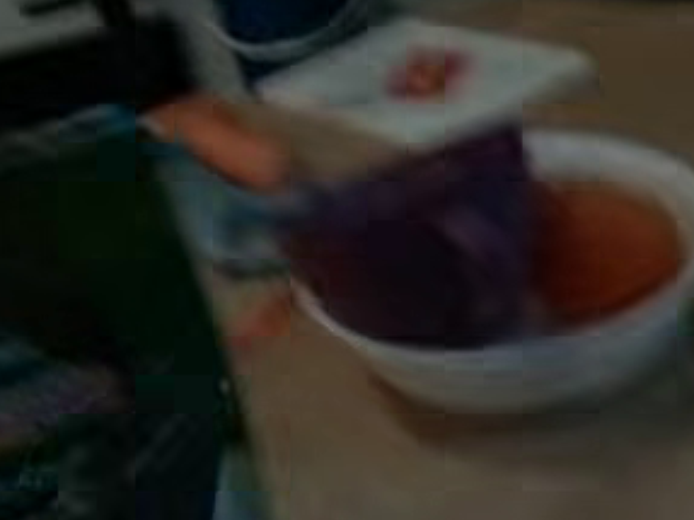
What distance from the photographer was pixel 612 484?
1.098ft

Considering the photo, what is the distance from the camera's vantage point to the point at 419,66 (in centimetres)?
76.1

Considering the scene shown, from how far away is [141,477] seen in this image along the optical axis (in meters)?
0.086

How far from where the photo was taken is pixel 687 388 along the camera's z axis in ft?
1.199

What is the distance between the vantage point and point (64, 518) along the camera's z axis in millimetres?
82

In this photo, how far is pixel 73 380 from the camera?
21.8cm

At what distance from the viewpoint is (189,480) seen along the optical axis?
0.097 meters
